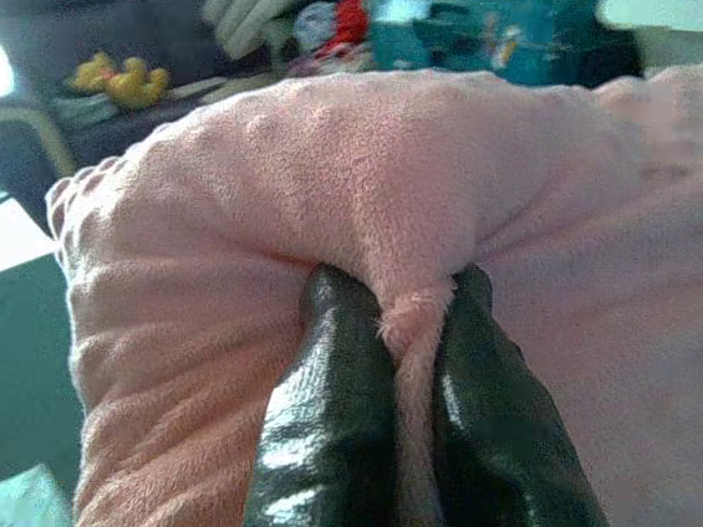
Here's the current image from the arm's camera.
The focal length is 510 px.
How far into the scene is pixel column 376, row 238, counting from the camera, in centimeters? 8 cm
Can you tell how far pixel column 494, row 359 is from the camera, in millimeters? 63 mm
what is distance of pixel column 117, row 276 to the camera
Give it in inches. 4 in
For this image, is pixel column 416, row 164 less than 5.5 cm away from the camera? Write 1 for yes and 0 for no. 0
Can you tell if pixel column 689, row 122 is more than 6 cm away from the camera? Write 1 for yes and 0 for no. 1
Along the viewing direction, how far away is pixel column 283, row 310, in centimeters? 10 cm
